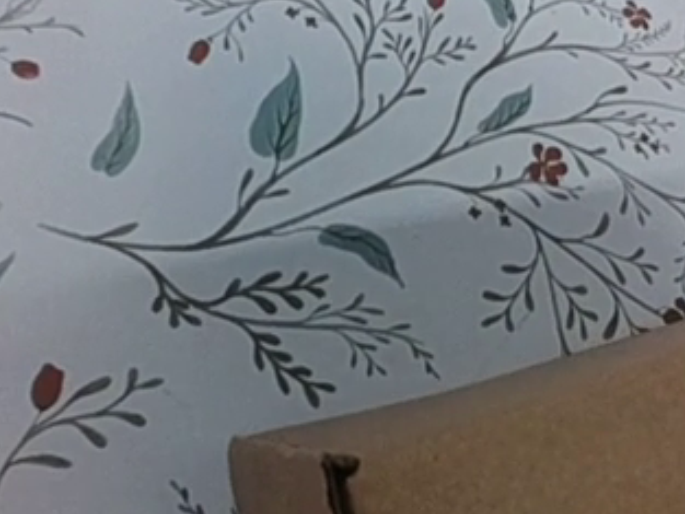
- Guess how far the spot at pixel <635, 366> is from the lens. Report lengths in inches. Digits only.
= 4.6
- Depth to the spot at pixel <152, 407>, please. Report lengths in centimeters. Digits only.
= 17.9
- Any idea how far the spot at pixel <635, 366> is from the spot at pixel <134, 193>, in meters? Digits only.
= 0.132
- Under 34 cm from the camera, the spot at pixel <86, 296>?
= yep
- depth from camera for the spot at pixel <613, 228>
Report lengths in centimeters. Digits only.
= 23.7
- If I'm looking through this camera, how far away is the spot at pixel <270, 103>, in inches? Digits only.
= 8.2
